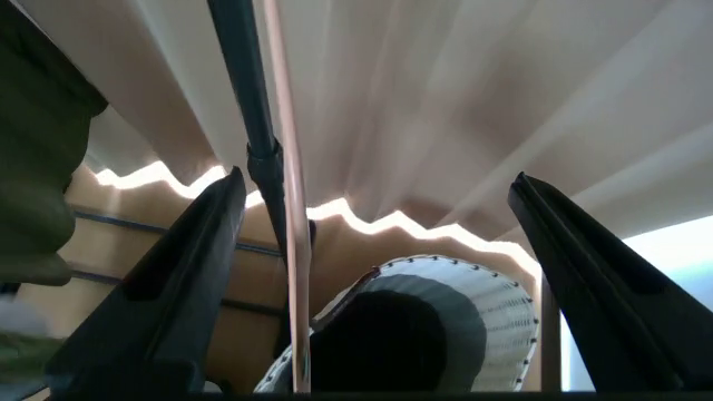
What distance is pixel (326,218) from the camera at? 1073 mm
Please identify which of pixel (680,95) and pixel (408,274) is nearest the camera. Pixel (680,95)
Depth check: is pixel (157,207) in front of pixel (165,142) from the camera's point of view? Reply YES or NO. NO
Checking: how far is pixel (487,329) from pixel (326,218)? 522 mm
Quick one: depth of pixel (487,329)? 765 mm
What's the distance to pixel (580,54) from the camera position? 427 mm
